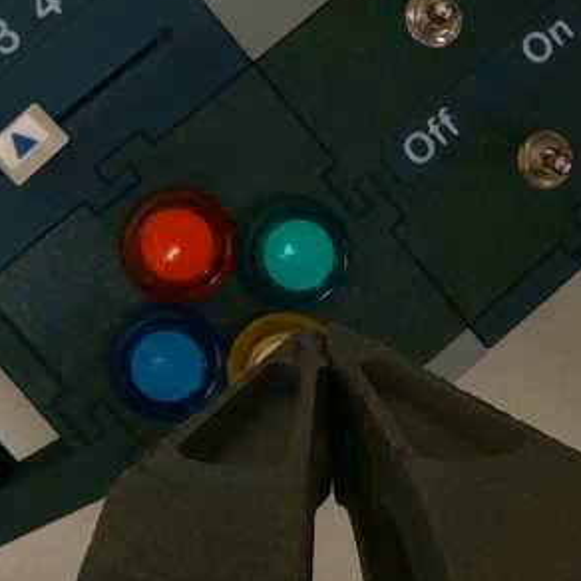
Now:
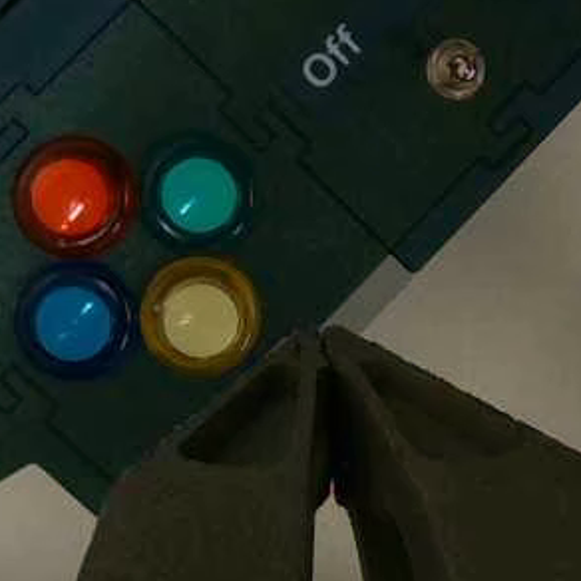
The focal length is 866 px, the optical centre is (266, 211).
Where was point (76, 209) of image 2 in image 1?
[179, 256]
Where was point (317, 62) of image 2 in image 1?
[417, 140]
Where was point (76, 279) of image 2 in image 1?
[173, 323]
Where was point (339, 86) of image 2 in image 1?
[435, 165]
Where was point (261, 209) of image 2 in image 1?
[354, 274]
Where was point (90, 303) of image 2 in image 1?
[184, 347]
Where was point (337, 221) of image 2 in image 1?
[421, 292]
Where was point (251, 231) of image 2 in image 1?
[342, 294]
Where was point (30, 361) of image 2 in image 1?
[120, 397]
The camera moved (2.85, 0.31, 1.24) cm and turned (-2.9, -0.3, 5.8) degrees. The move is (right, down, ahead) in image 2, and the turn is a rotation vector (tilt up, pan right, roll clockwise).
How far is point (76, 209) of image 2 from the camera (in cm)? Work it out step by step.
Same point in image 1: (179, 256)
Lens distortion: small
With the camera's turn undone = (179, 256) rotated by (2.9, 0.3, -5.8) degrees = (186, 221)
Disparity in x = 186 - 76 = 110 px
Pixels from centre = 186 - 266 = -80 px
Depth = (focal length · move right - pixels from centre · move ahead) / disparity = (866 · 2.85 - (-80) · 1.24) / 110 = (2468.1 - (-99.2)) / 110 = 2567.3 / 110 = 23.3 cm
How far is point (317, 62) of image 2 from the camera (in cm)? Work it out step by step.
Same point in image 1: (417, 140)
Lens distortion: small
With the camera's turn undone = (417, 140) rotated by (2.9, 0.3, -5.8) degrees = (412, 80)
Disparity in x = 412 - 317 = 95 px
Pixels from centre = 412 - 266 = 146 px
Depth = (focal length · move right - pixels from centre · move ahead) / disparity = (866 · 2.85 - 146 · 1.24) / 95 = (2468.1 - 181.04) / 95 = 2287.06 / 95 = 24.1 cm
